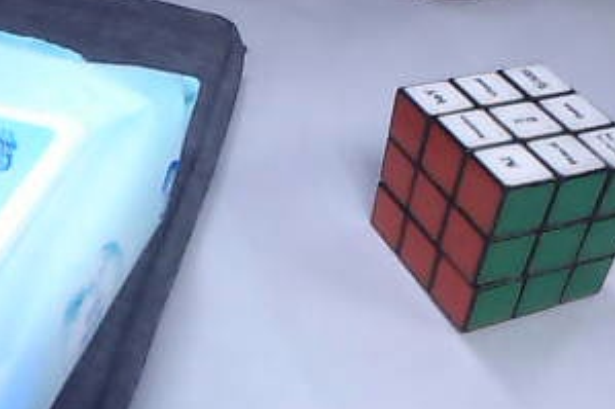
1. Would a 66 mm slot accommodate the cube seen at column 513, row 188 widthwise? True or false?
false
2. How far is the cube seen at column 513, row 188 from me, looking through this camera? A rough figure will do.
26 cm
